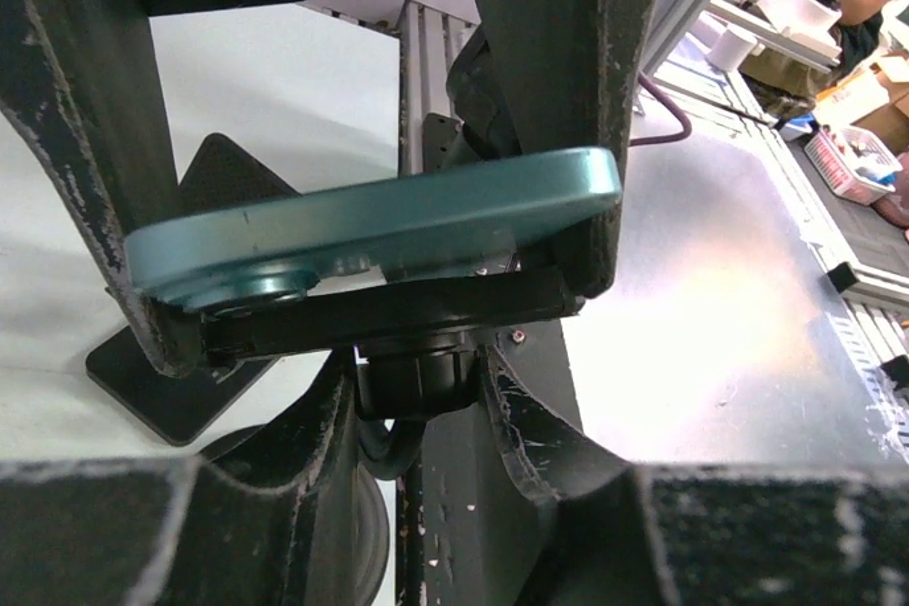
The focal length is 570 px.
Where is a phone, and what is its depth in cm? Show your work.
Pixel: (224, 261)
Edges: (133, 279), (619, 182)
Span in pixels = √((619 − 133)² + (279 − 182)²) = 496 px
Physical span ≈ 6.6 cm
Depth = focal length × physical span / span in pixels = 570 × 6.6 / 496 = 7.6 cm
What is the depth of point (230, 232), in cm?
6.9
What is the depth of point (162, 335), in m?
0.093
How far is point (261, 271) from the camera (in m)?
0.076
